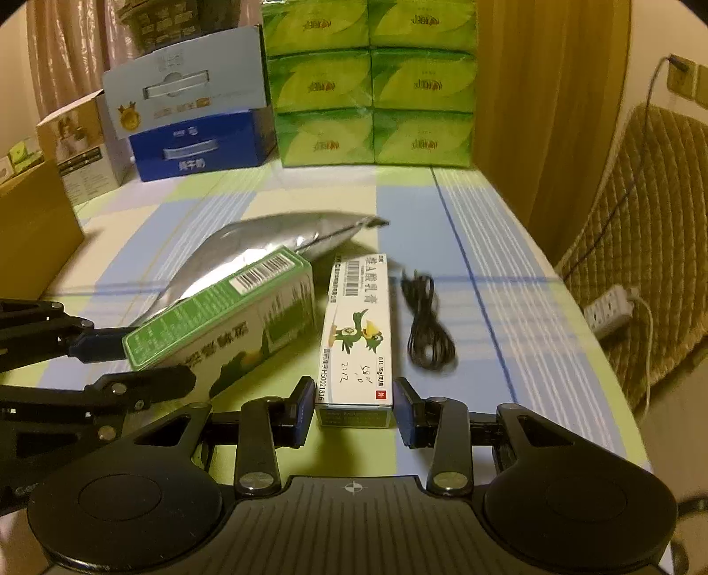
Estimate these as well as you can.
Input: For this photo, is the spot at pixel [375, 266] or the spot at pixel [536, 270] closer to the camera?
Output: The spot at pixel [375, 266]
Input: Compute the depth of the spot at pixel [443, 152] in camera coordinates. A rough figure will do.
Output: 39cm
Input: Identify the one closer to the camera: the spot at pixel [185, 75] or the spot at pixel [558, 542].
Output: The spot at pixel [558, 542]
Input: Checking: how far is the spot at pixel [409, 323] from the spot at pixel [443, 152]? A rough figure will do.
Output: 28cm
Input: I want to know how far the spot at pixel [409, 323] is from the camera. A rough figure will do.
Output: 22cm
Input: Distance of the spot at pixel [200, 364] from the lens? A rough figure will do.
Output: 16cm
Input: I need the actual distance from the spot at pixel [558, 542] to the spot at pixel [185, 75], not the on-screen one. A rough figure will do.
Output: 53cm
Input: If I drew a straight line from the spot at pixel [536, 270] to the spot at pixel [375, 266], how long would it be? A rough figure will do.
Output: 16cm
